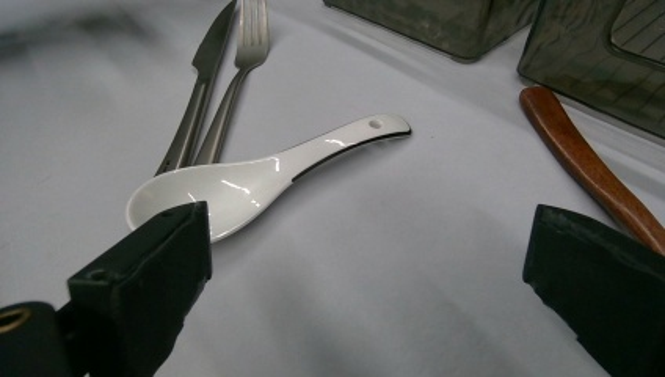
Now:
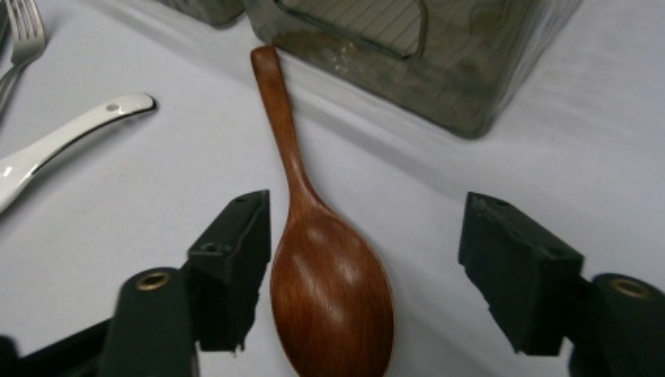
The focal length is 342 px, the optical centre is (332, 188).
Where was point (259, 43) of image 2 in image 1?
[522, 83]
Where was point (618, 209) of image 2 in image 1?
out of view
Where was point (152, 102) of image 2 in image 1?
[408, 127]
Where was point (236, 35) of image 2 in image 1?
[485, 71]
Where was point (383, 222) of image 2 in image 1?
out of view
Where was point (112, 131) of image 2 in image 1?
[360, 150]
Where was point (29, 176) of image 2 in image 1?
[288, 183]
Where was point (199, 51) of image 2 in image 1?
[445, 81]
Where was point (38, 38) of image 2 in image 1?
[262, 46]
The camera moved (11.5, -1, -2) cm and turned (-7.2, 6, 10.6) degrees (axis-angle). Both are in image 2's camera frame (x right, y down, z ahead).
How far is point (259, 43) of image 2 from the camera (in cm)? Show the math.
In image 1: (522, 83)
Lens distortion: small
Without the rotation = (522, 83) rotated by (7.2, -6, -10.6) degrees = (460, 10)
Parallax in x = 460 - 259 = 201 px
Pixels from centre = 460 - 332 = 128 px
Depth = (focal length · move right - pixels from centre · move ahead) / parallax = (342 · 11.5 - 128 · (-2)) / 201 = (3933 - (-256)) / 201 = 4189 / 201 = 20.8 cm
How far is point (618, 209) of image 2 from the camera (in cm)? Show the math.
In image 1: out of view, so can't triangulate
Depth by eye ≈ 12.8 cm
